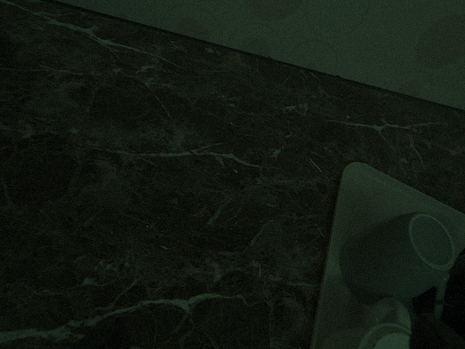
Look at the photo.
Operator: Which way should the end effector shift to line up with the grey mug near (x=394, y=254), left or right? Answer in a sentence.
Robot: That's right.
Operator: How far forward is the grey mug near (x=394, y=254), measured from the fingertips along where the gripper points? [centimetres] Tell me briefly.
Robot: Roughly 14.9 centimeters ahead of the tips.
